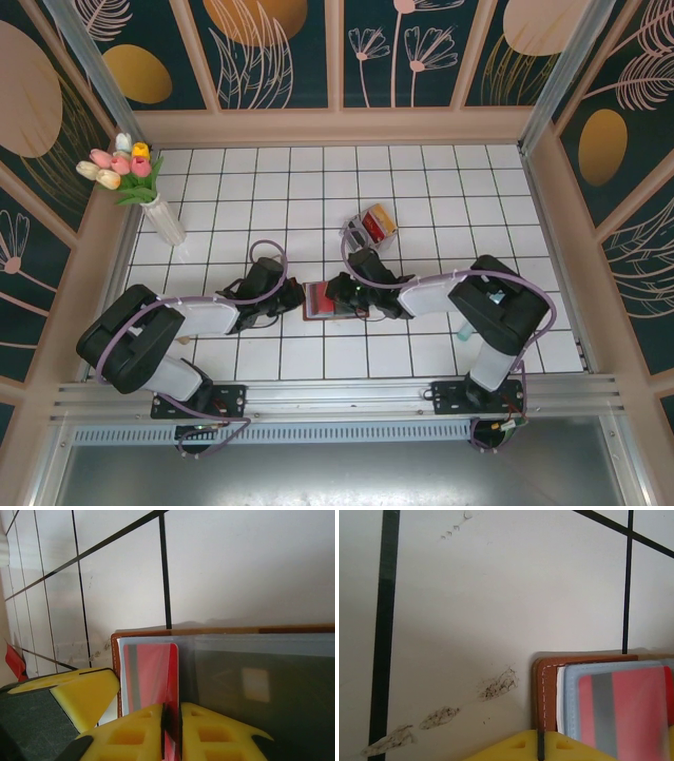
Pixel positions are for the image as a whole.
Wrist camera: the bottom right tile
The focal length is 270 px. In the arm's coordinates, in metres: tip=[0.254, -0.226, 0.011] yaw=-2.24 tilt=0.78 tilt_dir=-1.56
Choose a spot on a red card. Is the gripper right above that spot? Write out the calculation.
Red card: at (630, 707)
Spot straight below the gripper: (533, 741)
Error right in the picture ≈ 0.040 m
Error up in the picture ≈ 0.009 m
Picture right, in the arm's axes = (cos(yaw), sin(yaw)) = (cos(-2.24), sin(-2.24)) = (-0.620, -0.784)
Picture up, in the arm's axes = (-sin(yaw), cos(yaw)) = (0.784, -0.620)
Move = error right × picture right + error up × picture up = 0.040 × (-0.620, -0.784) + 0.009 × (0.784, -0.620) = (-0.018, -0.037) m
New position = tip + move = (0.254, -0.226) + (-0.018, -0.037) = (0.236, -0.263) m
Length of the move = √((-0.018)² + (-0.037)²) = 0.041 m
Lined up (within 0.02 m)? 0.041 ≥ 0.02, so no
